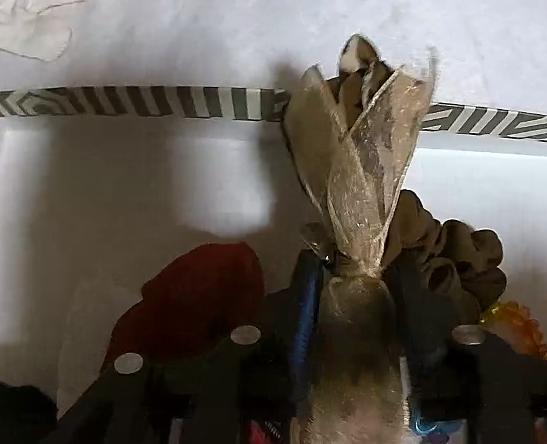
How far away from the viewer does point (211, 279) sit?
0.12 metres

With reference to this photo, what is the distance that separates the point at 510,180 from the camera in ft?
0.51

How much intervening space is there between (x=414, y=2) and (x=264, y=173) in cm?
13.9

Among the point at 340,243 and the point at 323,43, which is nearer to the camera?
the point at 340,243

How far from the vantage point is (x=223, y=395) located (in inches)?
2.64

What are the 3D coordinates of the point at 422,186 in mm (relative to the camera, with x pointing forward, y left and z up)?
(156, -63, 15)

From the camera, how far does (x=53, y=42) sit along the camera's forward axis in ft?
0.59

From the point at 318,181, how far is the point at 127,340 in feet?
0.24

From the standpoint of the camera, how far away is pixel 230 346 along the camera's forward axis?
0.263 feet

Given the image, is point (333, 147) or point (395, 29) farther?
point (395, 29)

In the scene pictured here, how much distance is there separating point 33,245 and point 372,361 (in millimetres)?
147

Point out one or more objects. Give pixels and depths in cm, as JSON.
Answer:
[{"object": "brown scrunchie", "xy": [360, 180], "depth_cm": 10.5}]

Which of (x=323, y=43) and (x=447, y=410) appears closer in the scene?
(x=447, y=410)

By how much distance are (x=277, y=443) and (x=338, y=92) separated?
114 millimetres

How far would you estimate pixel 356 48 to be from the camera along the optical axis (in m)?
0.12

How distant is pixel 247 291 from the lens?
0.419 feet

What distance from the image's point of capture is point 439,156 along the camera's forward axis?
0.520ft

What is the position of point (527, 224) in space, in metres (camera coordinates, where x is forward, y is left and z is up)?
(0.151, -0.116, -0.005)
